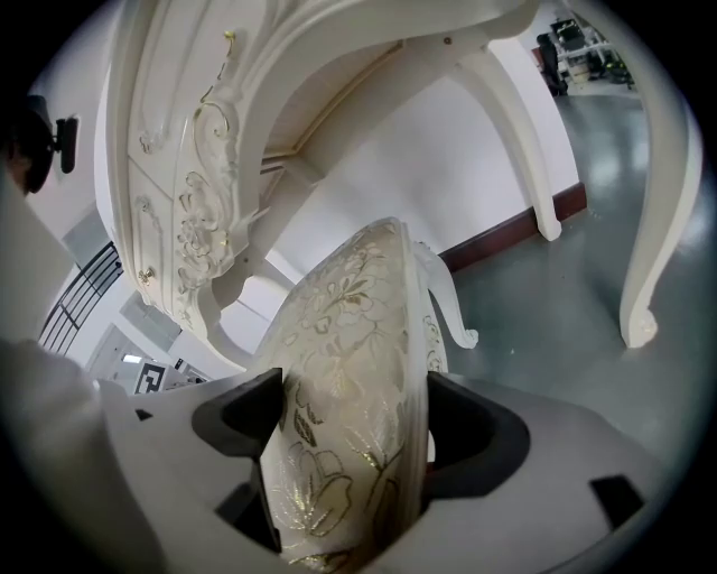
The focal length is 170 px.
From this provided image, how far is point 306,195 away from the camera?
1.371 ft

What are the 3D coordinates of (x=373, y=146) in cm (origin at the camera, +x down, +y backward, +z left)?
(-36.9, -36.3, -4.9)

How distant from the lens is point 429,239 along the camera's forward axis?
1.718 feet

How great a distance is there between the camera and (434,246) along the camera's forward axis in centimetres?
53.6

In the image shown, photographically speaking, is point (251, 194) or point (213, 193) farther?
point (251, 194)

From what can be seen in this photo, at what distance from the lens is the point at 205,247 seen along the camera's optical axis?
0.429ft

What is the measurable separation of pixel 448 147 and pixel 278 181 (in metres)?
0.450

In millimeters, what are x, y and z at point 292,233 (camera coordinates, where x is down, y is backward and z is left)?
(-216, -635, 247)

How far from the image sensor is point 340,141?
0.351 meters

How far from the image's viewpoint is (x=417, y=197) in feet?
1.445

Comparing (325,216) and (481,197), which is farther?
(325,216)

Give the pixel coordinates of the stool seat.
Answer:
(357, 360)

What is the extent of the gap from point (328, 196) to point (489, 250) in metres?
0.560

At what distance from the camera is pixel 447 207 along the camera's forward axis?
435mm

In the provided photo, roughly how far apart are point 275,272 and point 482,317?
2.557 ft

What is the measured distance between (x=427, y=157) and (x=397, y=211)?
177 millimetres

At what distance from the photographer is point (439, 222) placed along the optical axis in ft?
1.557

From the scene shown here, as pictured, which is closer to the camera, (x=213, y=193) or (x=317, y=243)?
(x=213, y=193)

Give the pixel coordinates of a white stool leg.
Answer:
(448, 296)
